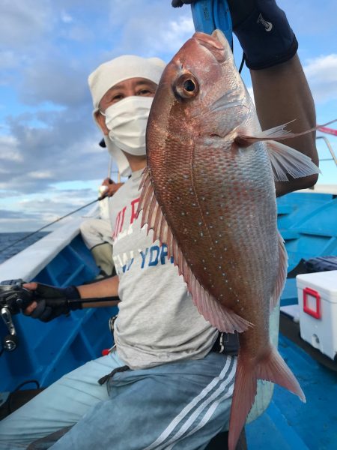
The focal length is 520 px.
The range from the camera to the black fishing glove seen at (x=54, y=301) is 1.527 m.
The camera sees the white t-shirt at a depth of 1.250 m.
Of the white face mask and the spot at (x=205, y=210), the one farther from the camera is the white face mask.
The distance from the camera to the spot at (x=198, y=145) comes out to 0.934 m.
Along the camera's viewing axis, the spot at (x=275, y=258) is 0.970 m out.
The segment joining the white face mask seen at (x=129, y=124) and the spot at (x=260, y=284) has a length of 0.653 m.
